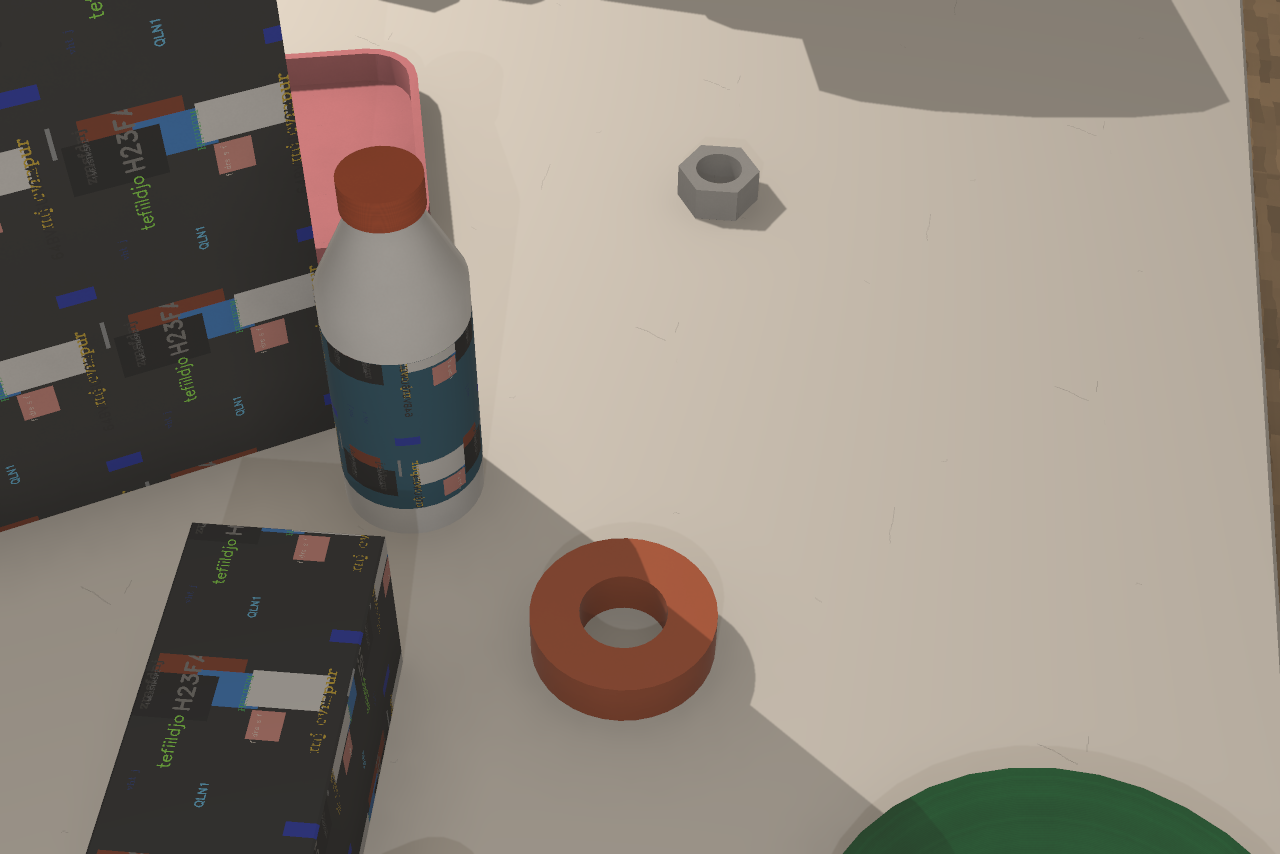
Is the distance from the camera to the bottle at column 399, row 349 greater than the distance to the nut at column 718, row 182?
no
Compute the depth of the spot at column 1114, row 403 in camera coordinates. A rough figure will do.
76 centimeters
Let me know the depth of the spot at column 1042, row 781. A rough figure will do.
61 centimeters
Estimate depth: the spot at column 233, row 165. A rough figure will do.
63 centimeters
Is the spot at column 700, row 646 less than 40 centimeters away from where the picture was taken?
no
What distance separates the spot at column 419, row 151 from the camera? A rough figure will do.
83 centimeters
